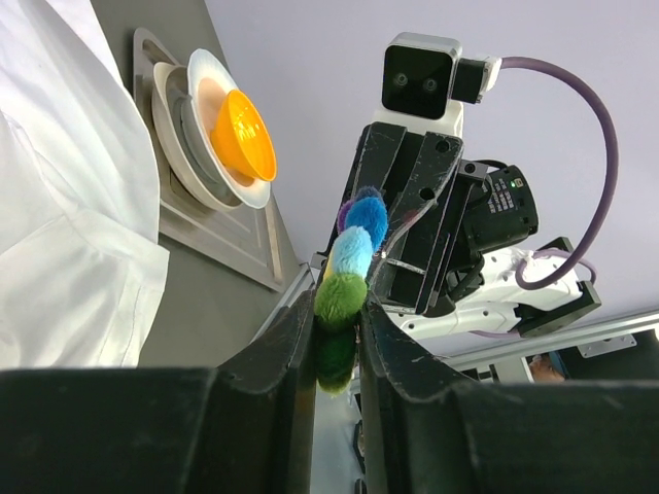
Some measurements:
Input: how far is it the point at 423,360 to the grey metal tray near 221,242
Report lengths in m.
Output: 0.467 metres
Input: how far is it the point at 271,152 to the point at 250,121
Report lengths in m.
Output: 0.053 metres
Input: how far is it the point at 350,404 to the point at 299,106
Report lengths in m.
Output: 0.621 metres
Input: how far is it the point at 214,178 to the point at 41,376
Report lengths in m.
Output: 0.471 metres
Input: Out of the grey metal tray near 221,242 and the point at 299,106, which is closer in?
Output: the grey metal tray near 221,242
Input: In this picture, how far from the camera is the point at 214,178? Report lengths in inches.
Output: 18.9 inches
